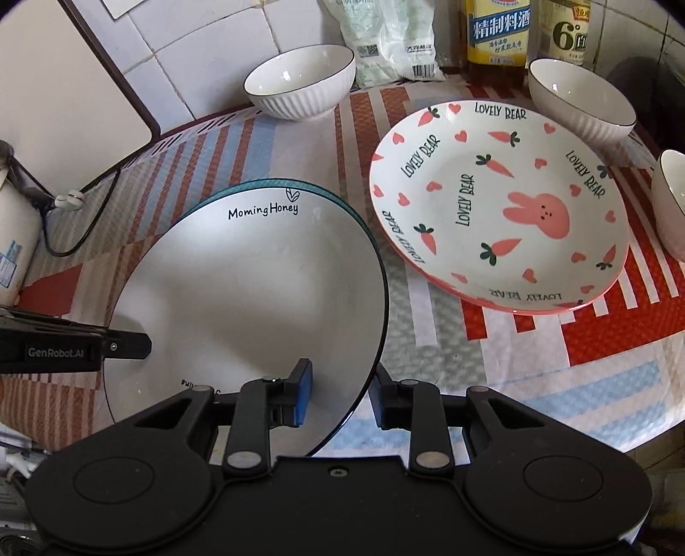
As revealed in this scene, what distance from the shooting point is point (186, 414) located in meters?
0.069

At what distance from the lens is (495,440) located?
59mm

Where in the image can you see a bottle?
[564,30]

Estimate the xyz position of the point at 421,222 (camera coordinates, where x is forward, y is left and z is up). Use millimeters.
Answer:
(209, -57, 51)

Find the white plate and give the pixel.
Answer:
[248, 291]

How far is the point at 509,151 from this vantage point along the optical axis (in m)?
0.219

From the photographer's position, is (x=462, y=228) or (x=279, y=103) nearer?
(x=462, y=228)

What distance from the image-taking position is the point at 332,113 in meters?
0.292

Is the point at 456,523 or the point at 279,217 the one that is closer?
the point at 456,523

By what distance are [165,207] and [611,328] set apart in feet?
1.327

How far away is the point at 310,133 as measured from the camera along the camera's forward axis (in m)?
0.283

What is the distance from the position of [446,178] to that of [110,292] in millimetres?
322

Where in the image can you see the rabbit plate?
(496, 205)

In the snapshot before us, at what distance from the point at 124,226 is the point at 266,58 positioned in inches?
10.17

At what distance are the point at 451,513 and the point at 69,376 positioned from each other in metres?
0.352

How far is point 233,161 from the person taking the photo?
0.291 meters

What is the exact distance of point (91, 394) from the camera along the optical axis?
21.8 cm

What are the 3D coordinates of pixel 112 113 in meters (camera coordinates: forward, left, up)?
(0.292, 0.300, 0.246)

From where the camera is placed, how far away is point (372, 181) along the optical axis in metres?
0.201

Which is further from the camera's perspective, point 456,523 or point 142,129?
point 142,129
